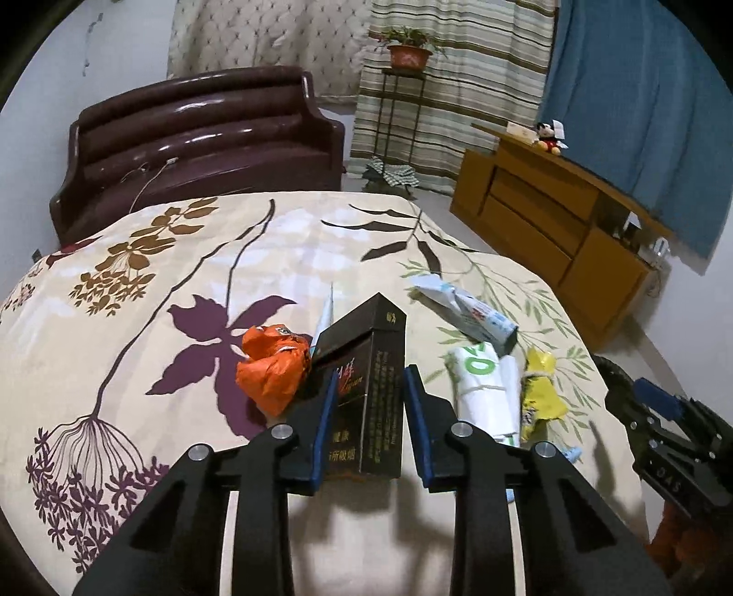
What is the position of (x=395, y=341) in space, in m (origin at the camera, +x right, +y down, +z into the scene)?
(0.011, 0.015, 0.131)

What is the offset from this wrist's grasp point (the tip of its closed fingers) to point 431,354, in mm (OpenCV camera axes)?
(44, -1, 69)

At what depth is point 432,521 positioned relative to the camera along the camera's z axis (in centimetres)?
11.5

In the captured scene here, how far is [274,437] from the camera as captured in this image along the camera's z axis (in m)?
0.073

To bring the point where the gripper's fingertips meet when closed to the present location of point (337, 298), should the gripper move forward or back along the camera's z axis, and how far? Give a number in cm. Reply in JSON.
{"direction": "forward", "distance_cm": 9.7}

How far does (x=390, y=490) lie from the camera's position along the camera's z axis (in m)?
0.127

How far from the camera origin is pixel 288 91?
1.577m

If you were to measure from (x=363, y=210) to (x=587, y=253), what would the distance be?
1.140 metres

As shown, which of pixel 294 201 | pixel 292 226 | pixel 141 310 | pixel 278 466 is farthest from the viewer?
pixel 294 201

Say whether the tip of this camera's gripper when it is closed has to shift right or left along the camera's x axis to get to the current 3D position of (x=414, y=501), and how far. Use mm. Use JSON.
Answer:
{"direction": "right", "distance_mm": 24}

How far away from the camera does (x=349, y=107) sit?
1.884 meters

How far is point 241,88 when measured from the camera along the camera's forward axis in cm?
139.2

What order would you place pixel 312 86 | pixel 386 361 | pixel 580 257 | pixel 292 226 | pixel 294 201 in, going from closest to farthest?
1. pixel 386 361
2. pixel 292 226
3. pixel 294 201
4. pixel 580 257
5. pixel 312 86

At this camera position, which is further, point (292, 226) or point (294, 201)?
point (294, 201)

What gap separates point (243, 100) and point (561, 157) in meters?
2.056

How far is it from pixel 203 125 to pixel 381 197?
184.4 cm

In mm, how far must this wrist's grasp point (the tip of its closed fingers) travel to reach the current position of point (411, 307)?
112

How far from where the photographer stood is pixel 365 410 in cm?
10.4

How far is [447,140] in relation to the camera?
1812mm

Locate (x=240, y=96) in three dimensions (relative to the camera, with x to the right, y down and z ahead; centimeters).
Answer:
(-92.2, -149.6, 141.0)

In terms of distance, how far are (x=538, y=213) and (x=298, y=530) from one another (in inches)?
59.74

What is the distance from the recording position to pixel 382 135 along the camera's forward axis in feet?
5.965

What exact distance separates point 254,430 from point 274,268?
150 mm

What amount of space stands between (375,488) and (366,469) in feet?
0.167

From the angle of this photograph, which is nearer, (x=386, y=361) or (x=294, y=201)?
(x=386, y=361)

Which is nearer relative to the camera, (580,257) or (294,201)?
(294,201)

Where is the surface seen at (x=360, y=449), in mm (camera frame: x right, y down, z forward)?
(-4, 52, 95)
